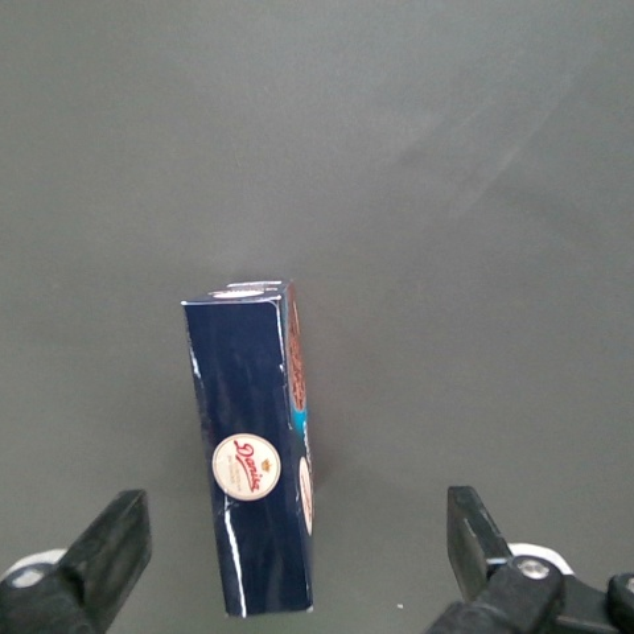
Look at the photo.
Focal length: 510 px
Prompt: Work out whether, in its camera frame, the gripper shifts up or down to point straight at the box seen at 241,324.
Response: up

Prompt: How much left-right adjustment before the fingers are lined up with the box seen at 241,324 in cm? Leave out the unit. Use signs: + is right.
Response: -2.8

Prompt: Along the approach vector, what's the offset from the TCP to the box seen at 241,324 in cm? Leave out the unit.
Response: 7.6

